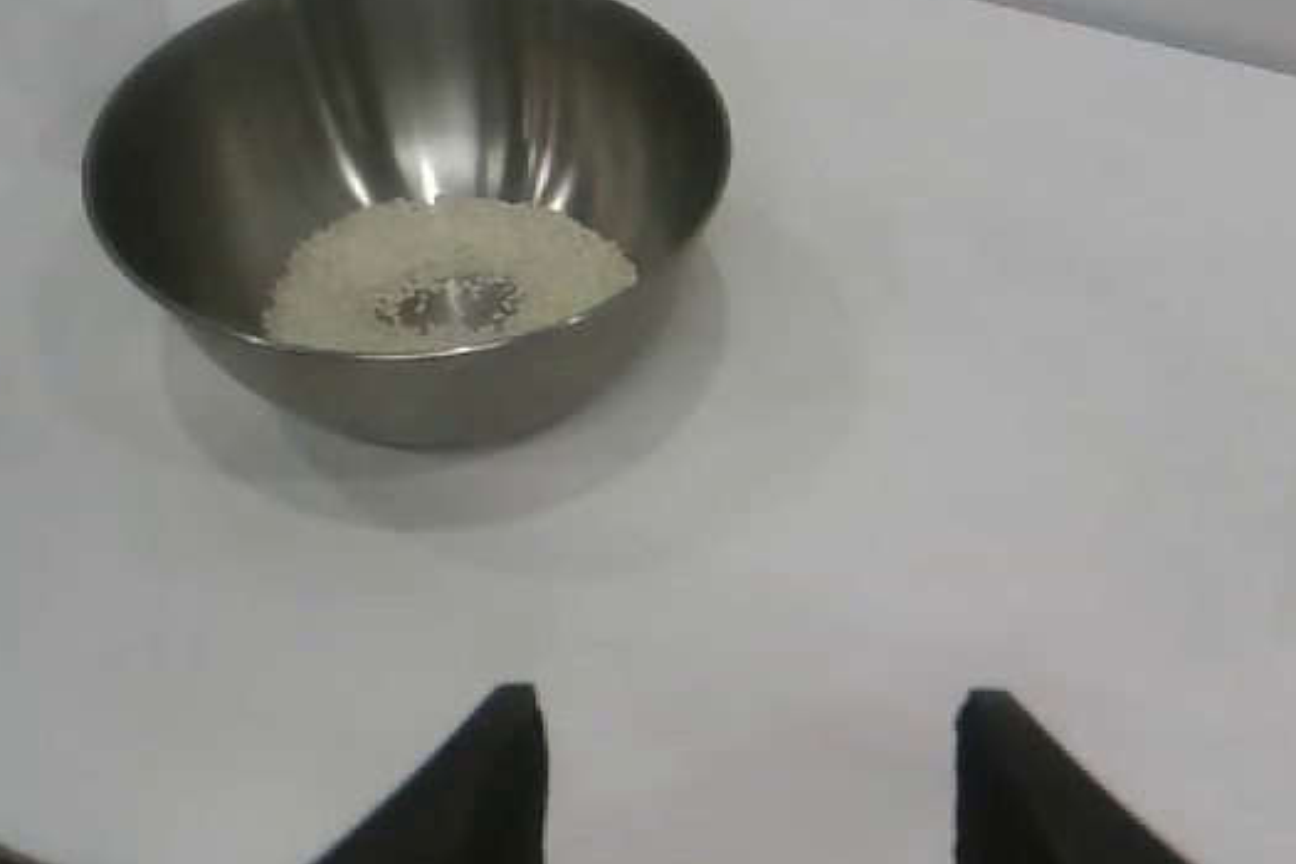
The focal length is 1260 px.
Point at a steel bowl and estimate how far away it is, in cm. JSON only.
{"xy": [324, 97], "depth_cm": 51.5}
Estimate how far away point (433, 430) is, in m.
0.432
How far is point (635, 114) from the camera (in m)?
0.514
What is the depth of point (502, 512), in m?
0.454
